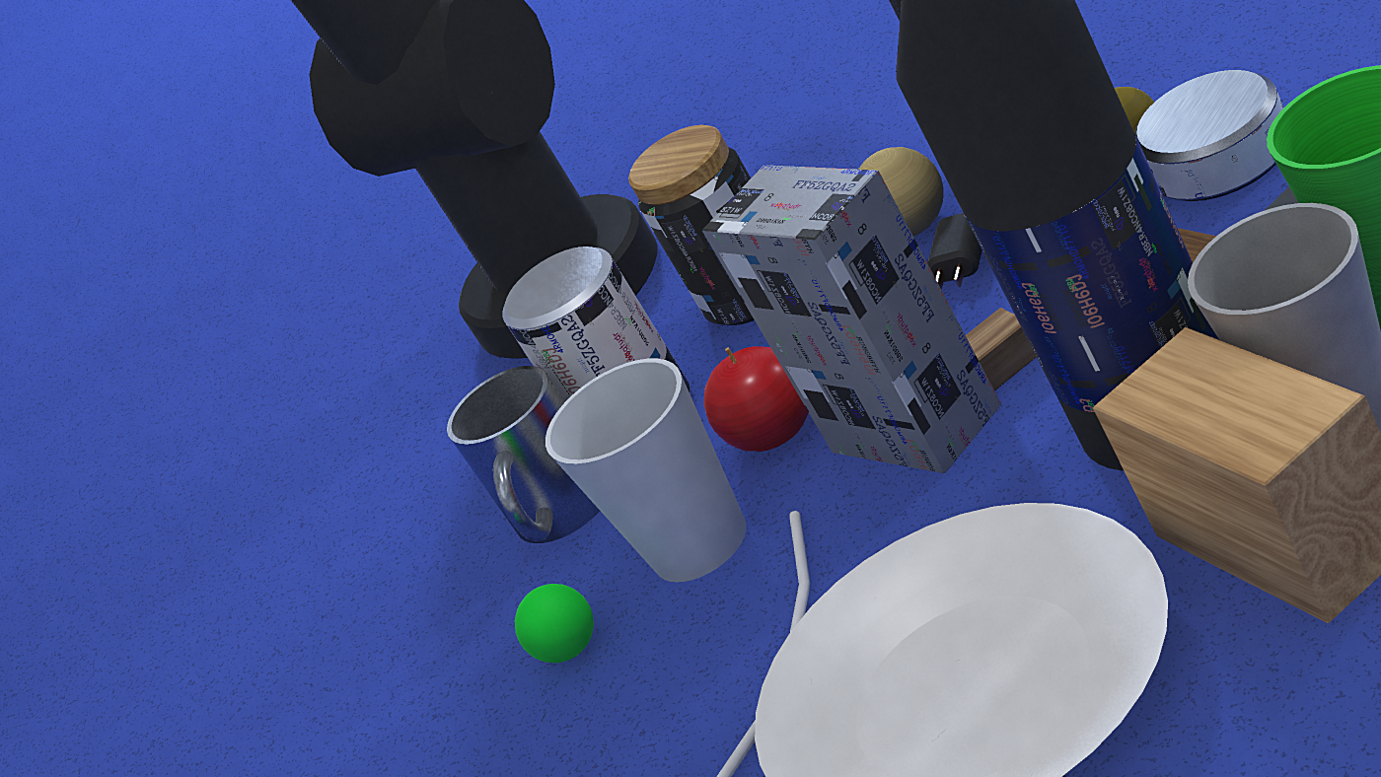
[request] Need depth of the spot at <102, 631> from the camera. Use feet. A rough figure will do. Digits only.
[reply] 5
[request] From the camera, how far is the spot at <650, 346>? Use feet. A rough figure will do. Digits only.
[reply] 4
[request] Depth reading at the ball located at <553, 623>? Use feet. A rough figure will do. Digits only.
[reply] 4
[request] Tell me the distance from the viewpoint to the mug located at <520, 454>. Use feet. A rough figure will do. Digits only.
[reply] 4
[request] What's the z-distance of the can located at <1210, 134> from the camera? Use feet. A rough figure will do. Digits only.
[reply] 4
